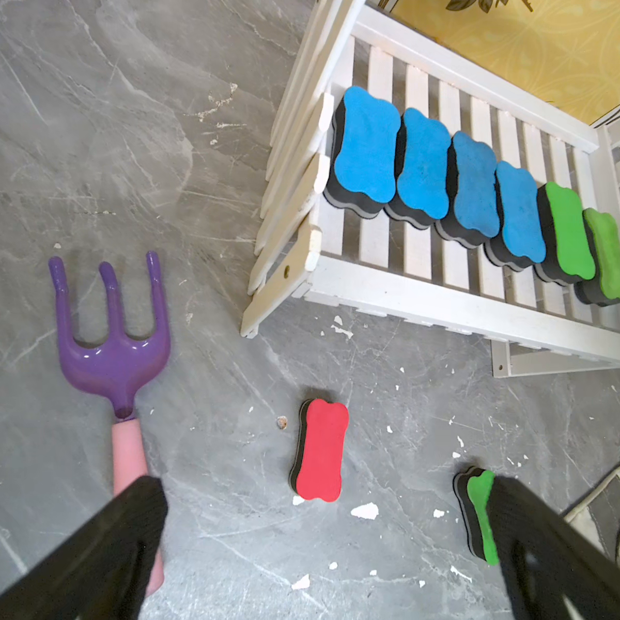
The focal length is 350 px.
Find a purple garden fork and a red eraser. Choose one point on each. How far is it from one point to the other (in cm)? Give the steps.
Purple garden fork: pixel (113, 369), depth ~ 25.1 cm
Red eraser: pixel (327, 416), depth ~ 28.7 cm
Offset in the image plane ~ 16.2 cm
Depth offset = 28.7 - 25.1 = 3.6 cm
Straight-line distance = sqrt(offset in the image plane**2 + depth offset**2) = sqrt(16.2**2 + 3.6**2) = 16.6 cm
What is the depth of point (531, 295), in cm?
25.2
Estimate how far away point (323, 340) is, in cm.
32.5
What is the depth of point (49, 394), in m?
0.24
